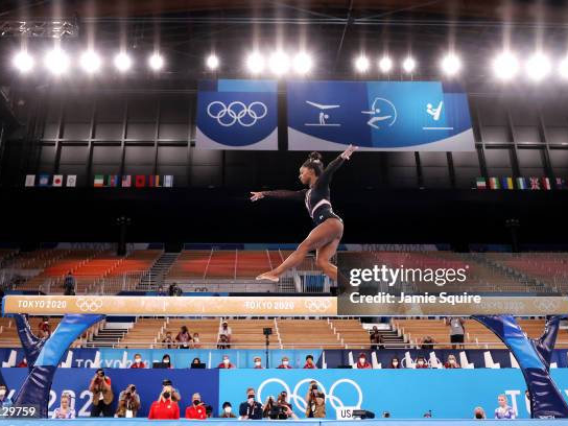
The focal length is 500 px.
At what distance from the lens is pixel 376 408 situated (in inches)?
378

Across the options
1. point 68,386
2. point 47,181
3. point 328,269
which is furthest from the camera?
point 47,181

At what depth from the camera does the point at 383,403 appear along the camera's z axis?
963 centimetres

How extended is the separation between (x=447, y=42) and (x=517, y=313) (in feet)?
46.7

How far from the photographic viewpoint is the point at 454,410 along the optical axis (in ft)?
31.7

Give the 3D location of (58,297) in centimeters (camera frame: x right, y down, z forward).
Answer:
(-346, 129, 764)

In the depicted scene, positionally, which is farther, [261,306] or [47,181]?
[47,181]

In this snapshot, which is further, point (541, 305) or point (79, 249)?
point (79, 249)

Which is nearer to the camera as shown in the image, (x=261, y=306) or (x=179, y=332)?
(x=261, y=306)

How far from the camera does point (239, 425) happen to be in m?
4.63

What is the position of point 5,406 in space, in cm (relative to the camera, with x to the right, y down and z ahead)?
(-363, 253, 647)

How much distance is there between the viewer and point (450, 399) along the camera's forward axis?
9.68 metres

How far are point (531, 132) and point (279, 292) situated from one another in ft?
42.9

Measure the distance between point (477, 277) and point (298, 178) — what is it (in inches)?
435

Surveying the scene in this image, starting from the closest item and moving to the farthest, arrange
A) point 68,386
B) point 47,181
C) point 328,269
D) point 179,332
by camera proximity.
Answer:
point 328,269, point 68,386, point 179,332, point 47,181

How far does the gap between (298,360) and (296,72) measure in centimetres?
962

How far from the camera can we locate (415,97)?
1294cm

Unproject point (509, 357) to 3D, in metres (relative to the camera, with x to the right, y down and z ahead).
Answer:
(5.02, 3.23, 11.16)

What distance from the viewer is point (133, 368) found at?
32.9 ft

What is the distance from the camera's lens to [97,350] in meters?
11.0

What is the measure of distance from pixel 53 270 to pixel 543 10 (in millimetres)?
18351

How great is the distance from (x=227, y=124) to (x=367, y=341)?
6.76 metres

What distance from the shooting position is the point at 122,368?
10222 mm
